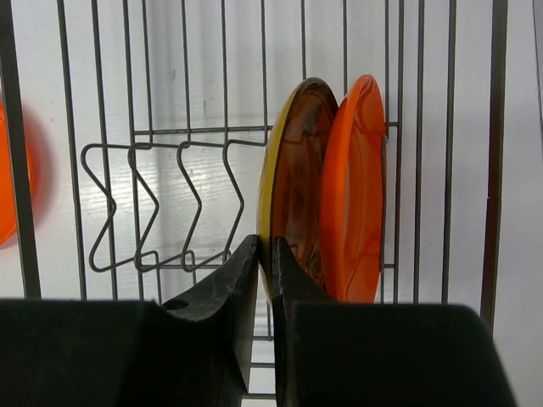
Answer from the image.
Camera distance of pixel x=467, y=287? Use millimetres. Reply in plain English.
Seen from the camera, pixel x=467, y=287 lies at a depth of 276 mm.

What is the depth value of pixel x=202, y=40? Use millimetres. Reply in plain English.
In this image, the depth of pixel x=202, y=40 is roughly 269 mm.

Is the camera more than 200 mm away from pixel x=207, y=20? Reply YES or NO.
YES.

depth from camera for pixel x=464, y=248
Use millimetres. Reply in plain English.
The distance from the camera to pixel x=464, y=248 is 273 mm.

